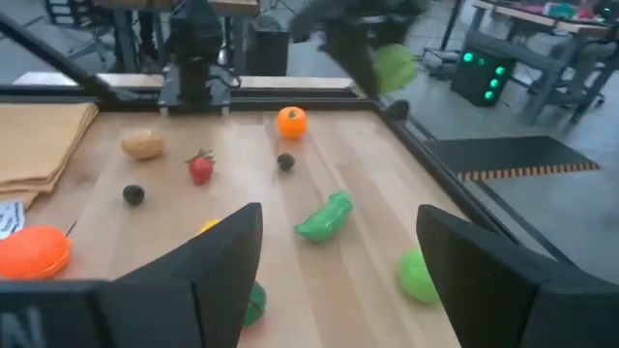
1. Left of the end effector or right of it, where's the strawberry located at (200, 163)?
left
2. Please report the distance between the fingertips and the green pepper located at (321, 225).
24.4 cm
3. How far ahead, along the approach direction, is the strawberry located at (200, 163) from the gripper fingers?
29.5 cm
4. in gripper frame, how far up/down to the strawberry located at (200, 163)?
down: 8.1 cm
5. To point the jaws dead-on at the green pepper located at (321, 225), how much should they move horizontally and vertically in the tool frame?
right: 0.4 cm / down: 12.4 cm
